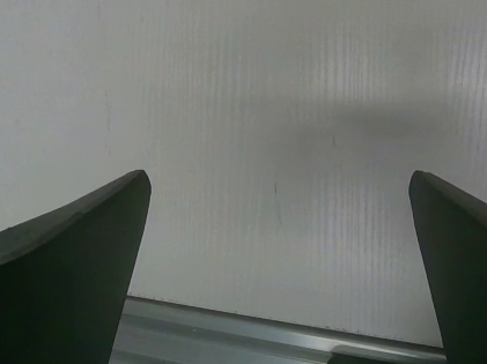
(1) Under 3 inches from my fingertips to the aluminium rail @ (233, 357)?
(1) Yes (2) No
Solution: (2) No
